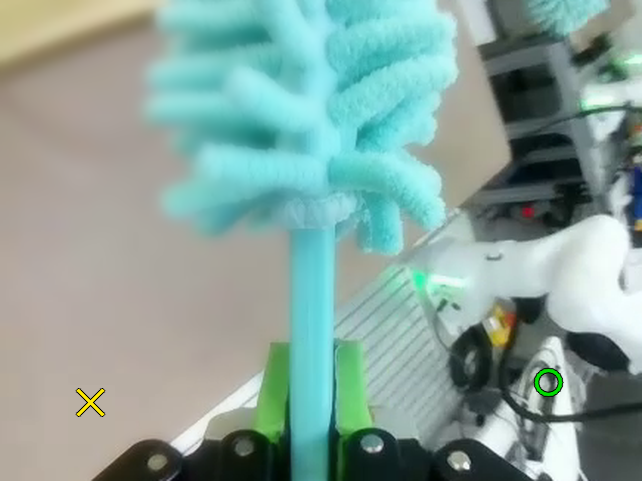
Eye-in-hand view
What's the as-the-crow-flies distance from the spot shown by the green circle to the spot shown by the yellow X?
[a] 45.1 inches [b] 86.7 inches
[a]
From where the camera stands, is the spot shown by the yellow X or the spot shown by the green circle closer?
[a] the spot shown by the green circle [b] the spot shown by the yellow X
[b]
